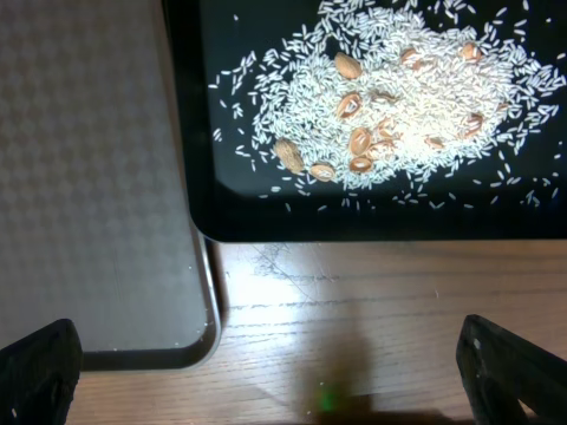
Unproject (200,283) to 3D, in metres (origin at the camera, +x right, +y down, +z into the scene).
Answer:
(-0.070, 0.060, 0.319)

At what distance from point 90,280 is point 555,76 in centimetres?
38.3

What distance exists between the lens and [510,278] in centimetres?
30.1

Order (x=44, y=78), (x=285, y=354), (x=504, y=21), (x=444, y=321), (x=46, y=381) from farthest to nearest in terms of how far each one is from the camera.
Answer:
(x=285, y=354) > (x=444, y=321) > (x=44, y=78) > (x=504, y=21) > (x=46, y=381)

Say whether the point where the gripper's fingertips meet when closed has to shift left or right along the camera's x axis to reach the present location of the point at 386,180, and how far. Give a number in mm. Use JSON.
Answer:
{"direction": "right", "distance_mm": 81}

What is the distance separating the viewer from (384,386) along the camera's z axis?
1.106 feet

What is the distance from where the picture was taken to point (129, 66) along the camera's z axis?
0.273 metres

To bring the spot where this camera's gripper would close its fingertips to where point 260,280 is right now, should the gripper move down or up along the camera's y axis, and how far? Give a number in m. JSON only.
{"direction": "down", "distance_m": 0.022}

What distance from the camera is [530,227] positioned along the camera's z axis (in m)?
0.274

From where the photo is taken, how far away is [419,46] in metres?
0.255

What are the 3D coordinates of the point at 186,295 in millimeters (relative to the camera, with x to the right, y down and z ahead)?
(-84, 71, 324)

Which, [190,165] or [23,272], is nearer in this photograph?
[190,165]

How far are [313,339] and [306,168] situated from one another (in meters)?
0.148

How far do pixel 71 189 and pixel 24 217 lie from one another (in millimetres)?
55

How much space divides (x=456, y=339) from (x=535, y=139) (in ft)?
0.536

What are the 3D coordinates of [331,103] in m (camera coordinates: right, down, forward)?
(0.033, -0.076, 0.269)

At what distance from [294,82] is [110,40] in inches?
5.40

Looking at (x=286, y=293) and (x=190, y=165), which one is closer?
(x=190, y=165)

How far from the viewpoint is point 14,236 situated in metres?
0.320

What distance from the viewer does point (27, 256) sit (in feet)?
1.067

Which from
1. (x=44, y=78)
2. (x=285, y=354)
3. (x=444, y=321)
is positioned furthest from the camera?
(x=285, y=354)

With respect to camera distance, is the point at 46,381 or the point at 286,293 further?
the point at 286,293

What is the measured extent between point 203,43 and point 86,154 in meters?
0.127

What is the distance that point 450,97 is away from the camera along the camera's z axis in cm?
26.0

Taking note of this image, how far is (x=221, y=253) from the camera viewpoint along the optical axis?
31.2 cm

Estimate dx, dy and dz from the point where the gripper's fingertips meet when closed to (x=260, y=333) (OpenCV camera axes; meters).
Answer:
(-0.014, 0.070, 0.236)

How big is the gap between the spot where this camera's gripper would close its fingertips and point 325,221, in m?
0.203
